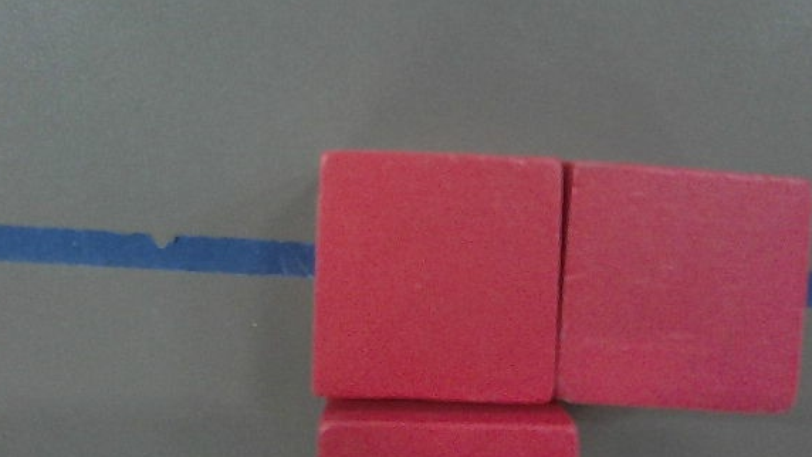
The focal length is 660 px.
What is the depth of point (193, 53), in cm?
18.3
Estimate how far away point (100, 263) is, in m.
0.183
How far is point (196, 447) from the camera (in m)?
0.184
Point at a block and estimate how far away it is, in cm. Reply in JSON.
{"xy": [439, 261], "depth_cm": 13.9}
